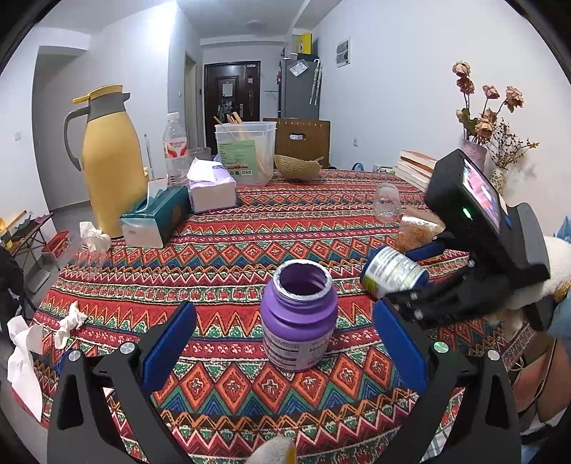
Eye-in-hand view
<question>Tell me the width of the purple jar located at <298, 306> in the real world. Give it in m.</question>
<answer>approx. 0.057 meters</answer>
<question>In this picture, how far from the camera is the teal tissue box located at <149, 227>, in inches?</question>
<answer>approx. 12.4 inches</answer>
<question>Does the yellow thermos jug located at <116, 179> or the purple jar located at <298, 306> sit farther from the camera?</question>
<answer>the yellow thermos jug</answer>
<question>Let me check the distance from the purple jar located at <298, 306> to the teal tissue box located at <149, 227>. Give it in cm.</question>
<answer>approx. 29.6 centimeters</answer>
